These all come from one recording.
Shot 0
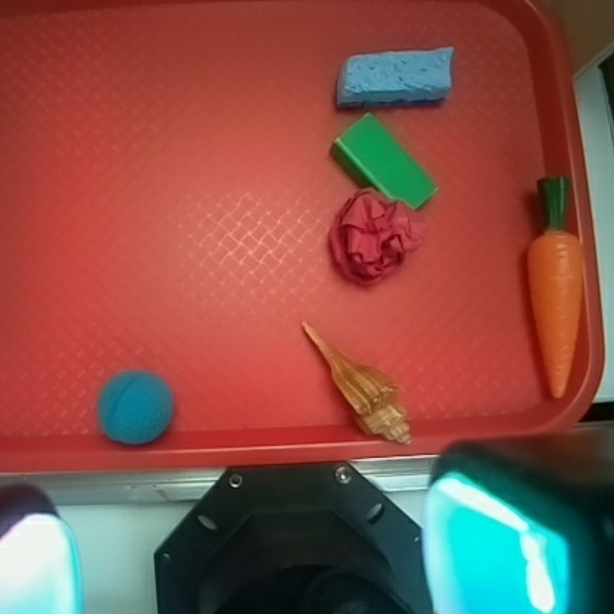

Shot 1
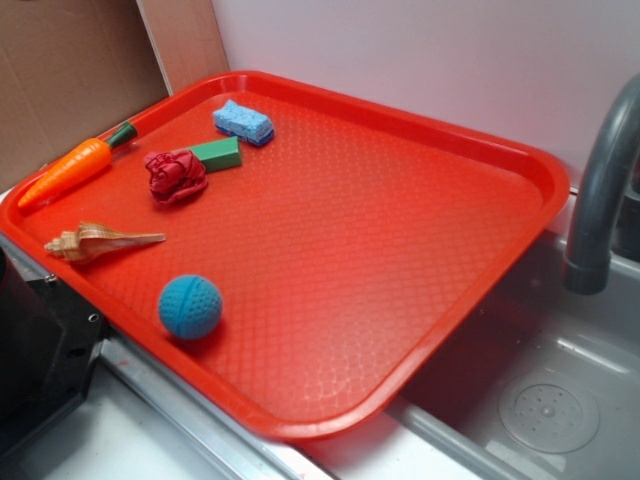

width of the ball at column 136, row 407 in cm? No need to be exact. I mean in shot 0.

4 cm

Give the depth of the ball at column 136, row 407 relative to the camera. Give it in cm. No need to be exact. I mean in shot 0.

25 cm

